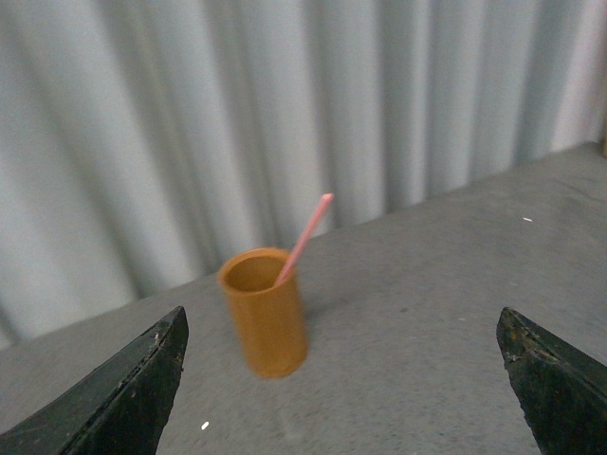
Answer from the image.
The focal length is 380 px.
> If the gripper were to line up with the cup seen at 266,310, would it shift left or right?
Left
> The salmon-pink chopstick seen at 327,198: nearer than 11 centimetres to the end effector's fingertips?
No
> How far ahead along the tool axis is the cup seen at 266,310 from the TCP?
8.4 inches
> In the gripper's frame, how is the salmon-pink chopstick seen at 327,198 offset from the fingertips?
Right: 0.5 inches, down: 3.1 inches, forward: 9.5 inches
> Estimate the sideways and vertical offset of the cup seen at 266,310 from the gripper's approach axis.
Left: 1.8 inches, down: 7.4 inches
